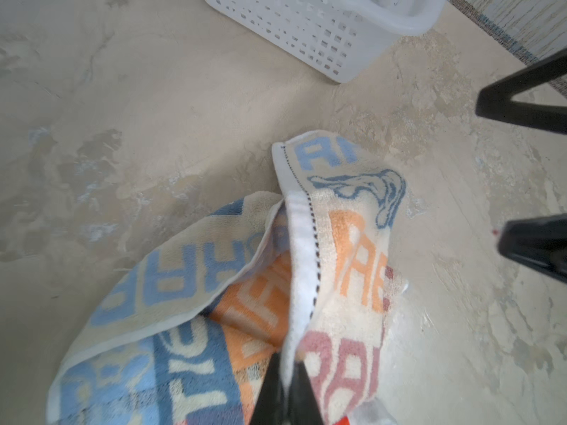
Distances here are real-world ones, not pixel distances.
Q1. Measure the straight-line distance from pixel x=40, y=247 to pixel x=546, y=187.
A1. The distance of pixel x=40, y=247 from pixel x=546, y=187 is about 54.1 centimetres.

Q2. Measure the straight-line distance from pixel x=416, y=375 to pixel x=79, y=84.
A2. The distance of pixel x=416, y=375 from pixel x=79, y=84 is about 40.5 centimetres.

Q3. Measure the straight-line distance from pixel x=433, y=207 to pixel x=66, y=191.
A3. The distance of pixel x=433, y=207 from pixel x=66, y=191 is about 35.6 centimetres.

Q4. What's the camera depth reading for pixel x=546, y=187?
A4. Along the camera's viewing axis, pixel x=546, y=187 is 29.7 centimetres out.

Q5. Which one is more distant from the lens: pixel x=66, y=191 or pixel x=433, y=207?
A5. Given pixel x=66, y=191 and pixel x=433, y=207, the farther one from the lens is pixel x=433, y=207.

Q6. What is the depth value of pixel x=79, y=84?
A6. The camera sees pixel x=79, y=84 at a depth of 22.8 centimetres.

